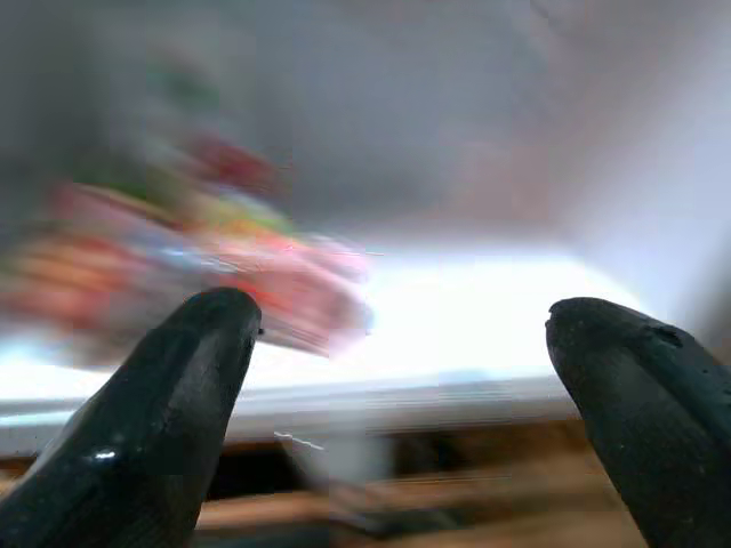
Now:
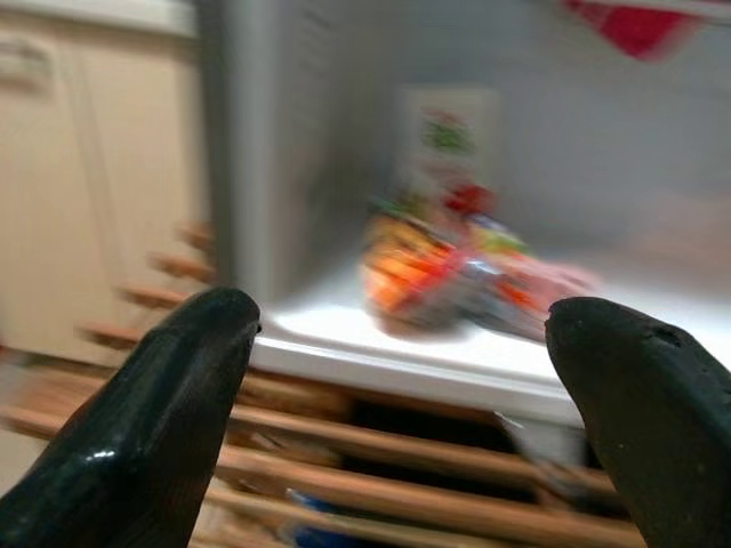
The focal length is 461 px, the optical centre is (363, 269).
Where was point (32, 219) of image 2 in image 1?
out of view
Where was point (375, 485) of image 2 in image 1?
out of view
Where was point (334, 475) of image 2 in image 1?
out of view
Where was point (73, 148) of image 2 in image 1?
out of view
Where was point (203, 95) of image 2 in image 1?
out of view
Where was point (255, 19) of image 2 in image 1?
out of view
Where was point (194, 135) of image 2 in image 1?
out of view
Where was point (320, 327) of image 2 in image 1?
hidden
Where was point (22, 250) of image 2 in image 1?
out of view
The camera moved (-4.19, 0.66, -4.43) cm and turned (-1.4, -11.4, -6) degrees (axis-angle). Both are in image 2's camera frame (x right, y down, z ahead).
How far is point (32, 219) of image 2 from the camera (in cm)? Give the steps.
Same point in image 1: out of view, so can't triangulate
Estimated depth: about 81.8 cm
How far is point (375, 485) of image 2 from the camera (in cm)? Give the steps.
Same point in image 1: out of view, so can't triangulate
Estimated depth: about 23.5 cm
